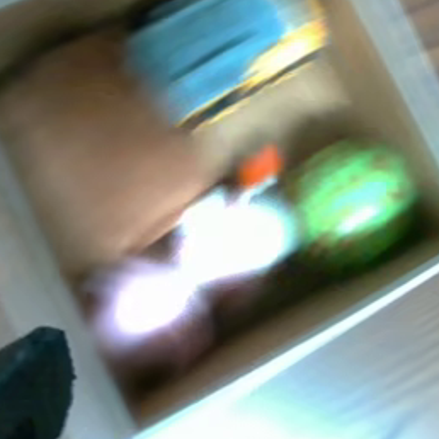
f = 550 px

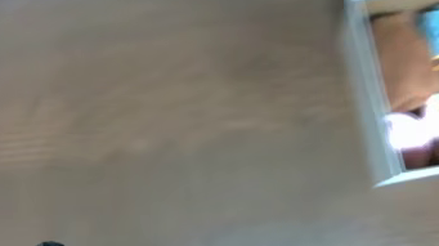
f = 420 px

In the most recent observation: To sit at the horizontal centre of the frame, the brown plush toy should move left.
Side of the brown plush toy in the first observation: left.
